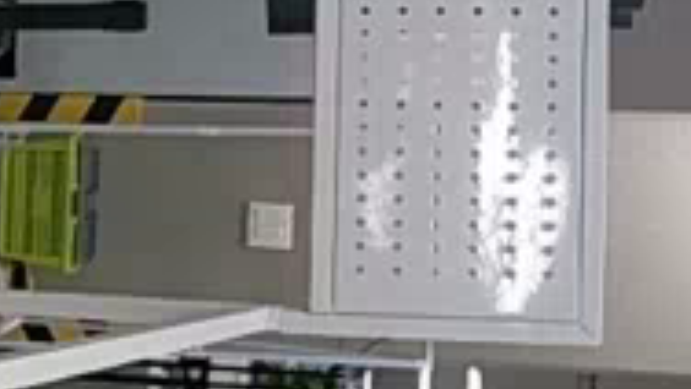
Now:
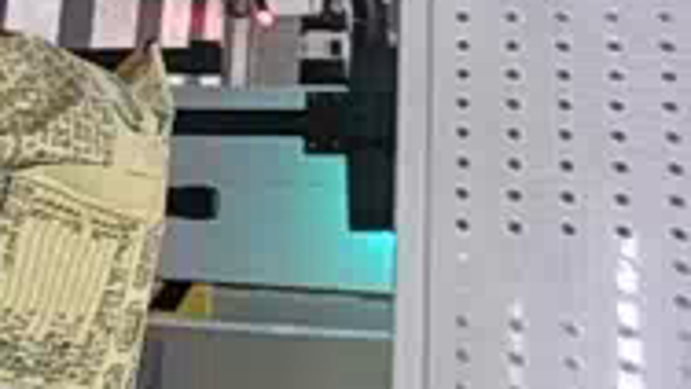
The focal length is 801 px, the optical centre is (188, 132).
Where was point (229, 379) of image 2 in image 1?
[161, 179]
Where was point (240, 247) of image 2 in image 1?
[168, 57]
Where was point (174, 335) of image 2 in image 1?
[108, 142]
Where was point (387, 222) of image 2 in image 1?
[303, 22]
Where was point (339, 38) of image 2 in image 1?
out of view
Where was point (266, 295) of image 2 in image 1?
[192, 103]
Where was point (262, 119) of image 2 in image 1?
out of view
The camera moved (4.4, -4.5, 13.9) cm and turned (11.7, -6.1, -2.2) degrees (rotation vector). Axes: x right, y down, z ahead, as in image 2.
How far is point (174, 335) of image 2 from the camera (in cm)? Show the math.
Match in image 1: (108, 142)
Lens distortion: small
With the camera's turn undone = (108, 142) rotated by (-11.7, 6.1, 2.2) degrees = (189, 306)
Parallax in y = 306 - 335 = -29 px
Pixels from centre = 306 - 132 = 174 px
Depth = (focal length * move down - pixels from centre * move ahead) / parallax = (801 * (-4.5) - 174 * 13.9) / (-29) = (-3604.5 - 2418.6) / (-29) = -6023.1 / (-29) = 207.7 cm
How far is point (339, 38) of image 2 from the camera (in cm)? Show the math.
Match in image 1: out of view, so can't triangulate
Depth: about 940.1 cm
